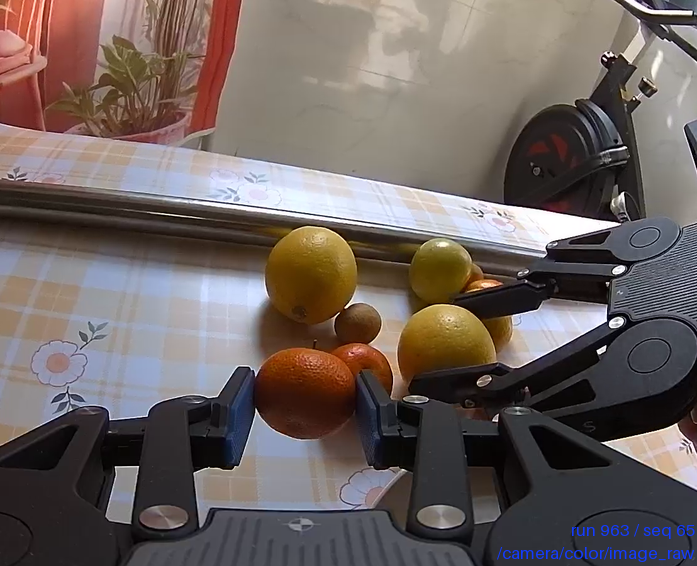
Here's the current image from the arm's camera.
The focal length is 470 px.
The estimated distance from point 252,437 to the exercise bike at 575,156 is 51.0 inches.
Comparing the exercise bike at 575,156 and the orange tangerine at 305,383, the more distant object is the exercise bike.
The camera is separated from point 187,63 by 36.7 inches.
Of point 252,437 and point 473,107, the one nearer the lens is point 252,437.
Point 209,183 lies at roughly 15.3 inches from the camera.
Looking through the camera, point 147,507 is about 2.3 inches away.
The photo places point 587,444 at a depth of 3.2 inches.
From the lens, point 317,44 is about 49.1 inches away.
